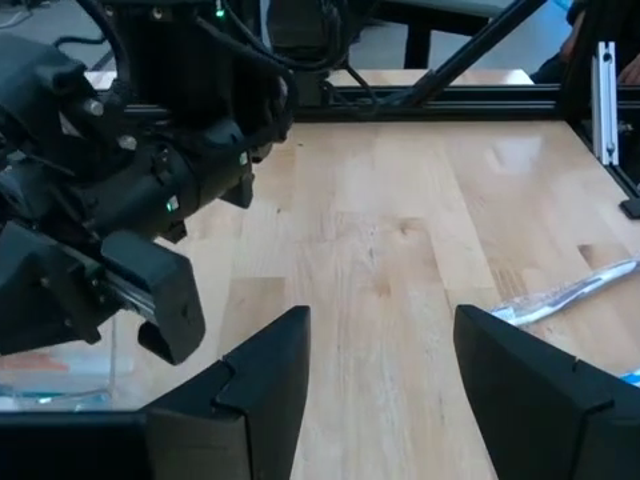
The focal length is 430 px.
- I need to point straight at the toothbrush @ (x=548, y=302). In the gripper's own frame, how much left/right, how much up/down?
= right by 6.4 in, down by 4.4 in
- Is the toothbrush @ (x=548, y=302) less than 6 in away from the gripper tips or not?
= nope
